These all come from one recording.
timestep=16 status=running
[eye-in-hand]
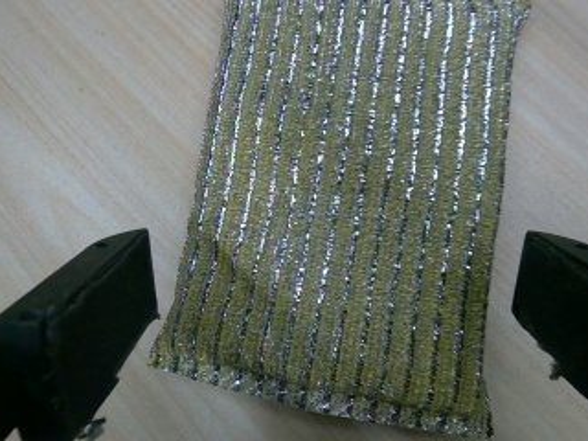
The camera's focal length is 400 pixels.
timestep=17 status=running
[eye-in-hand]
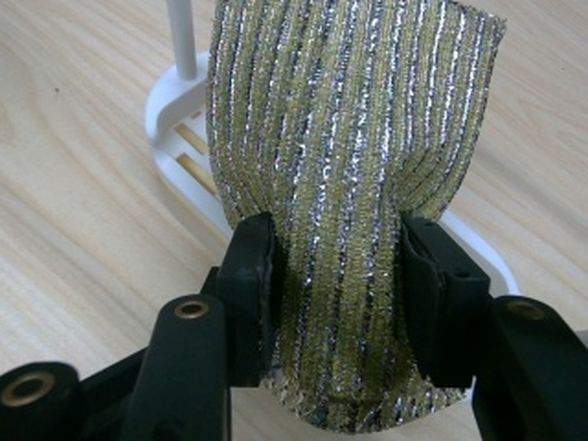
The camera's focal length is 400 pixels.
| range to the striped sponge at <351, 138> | 0.089 metres |
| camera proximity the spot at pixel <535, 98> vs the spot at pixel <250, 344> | the spot at pixel <250, 344> |
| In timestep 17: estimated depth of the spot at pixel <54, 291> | 0.148 metres |
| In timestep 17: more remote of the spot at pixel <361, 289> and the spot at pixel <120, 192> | the spot at pixel <120, 192> |
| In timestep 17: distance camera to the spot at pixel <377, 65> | 0.090 metres |
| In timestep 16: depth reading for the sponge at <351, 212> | 0.118 metres |
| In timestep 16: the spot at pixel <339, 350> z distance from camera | 0.112 metres |
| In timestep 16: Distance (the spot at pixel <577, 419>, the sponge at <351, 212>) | 0.087 metres |
